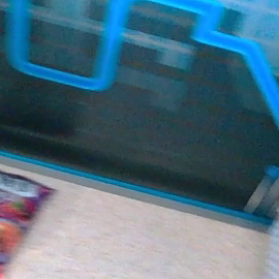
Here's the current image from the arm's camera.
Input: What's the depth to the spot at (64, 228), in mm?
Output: It's 534 mm away.
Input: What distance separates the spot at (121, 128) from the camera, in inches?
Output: I'd estimate 23 in.
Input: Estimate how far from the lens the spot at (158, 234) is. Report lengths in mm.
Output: 565 mm from the camera.
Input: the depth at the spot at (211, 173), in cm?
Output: The camera is 61 cm from the spot at (211, 173).
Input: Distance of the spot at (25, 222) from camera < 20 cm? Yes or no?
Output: No.
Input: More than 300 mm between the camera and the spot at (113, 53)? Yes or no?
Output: Yes.
